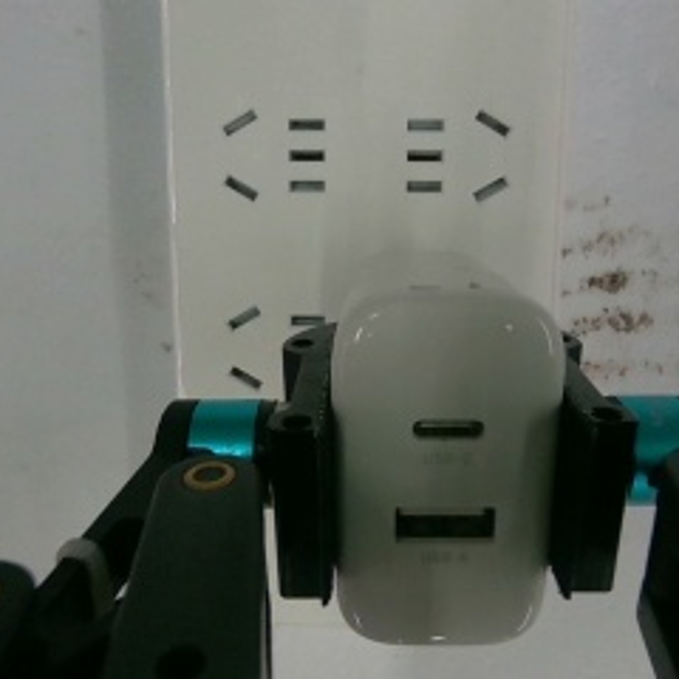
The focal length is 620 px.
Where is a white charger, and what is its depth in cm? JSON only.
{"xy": [448, 346], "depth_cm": 8.0}
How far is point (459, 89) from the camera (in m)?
0.128
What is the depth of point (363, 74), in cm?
12.8
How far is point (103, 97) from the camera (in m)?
0.156
